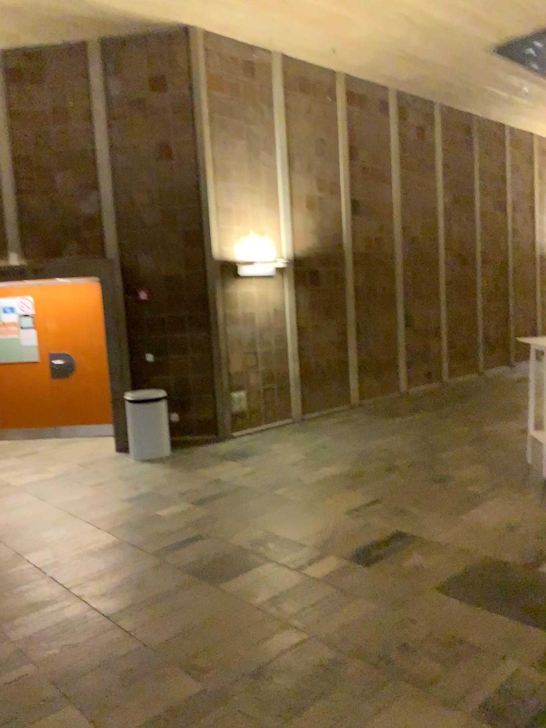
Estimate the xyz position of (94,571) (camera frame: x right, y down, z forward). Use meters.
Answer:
(-1.11, 1.34, 3.75)

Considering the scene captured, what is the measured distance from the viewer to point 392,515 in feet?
14.5

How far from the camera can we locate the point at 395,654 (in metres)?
2.73

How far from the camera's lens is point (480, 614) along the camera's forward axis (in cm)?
302

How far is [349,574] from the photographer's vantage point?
3.53 meters

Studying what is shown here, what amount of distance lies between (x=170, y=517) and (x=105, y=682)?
1902 mm

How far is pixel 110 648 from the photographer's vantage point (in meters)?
2.93

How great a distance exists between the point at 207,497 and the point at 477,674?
9.23 ft

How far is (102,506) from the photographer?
15.9 ft

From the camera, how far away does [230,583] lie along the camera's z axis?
11.5ft

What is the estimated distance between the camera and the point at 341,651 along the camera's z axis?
9.11 ft

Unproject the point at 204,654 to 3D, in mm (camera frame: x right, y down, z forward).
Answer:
(-315, 1401, 2838)

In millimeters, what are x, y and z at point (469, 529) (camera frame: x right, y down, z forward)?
(1322, 1158, 4043)

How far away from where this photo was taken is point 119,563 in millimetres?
3852

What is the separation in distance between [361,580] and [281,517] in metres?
1.14
